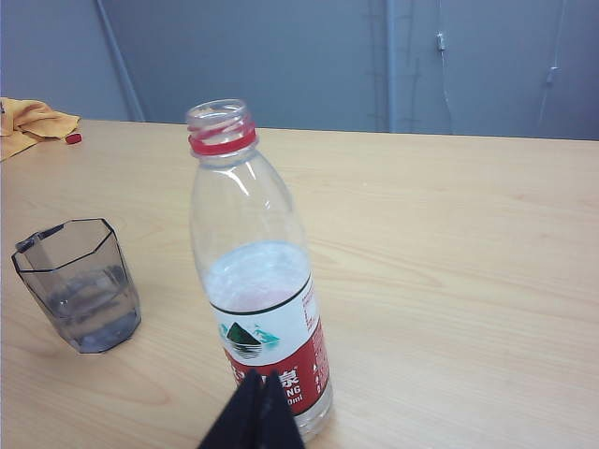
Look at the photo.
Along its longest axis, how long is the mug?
0.121 m.
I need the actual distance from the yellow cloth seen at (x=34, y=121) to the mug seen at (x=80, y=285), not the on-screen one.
0.837 m.
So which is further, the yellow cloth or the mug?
The yellow cloth.
